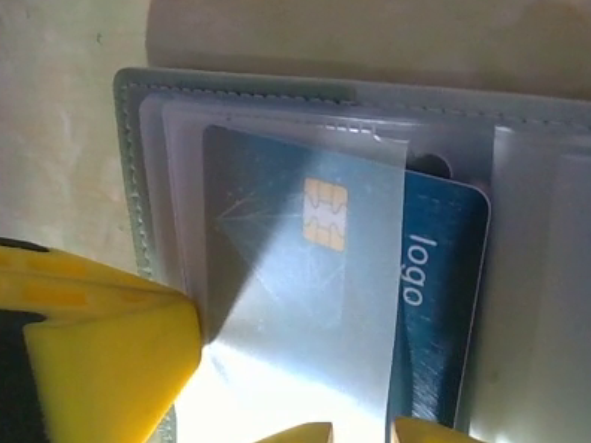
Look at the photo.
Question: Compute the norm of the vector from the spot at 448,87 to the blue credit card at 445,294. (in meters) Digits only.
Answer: 0.030

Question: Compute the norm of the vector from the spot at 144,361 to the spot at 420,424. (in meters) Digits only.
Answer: 0.051

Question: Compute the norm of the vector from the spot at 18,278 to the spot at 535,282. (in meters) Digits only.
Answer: 0.087

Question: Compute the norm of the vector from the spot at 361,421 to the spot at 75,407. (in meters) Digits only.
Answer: 0.047

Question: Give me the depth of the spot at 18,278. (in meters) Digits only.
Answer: 0.108

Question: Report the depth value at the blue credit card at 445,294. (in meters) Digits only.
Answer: 0.084

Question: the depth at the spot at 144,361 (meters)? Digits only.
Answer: 0.107

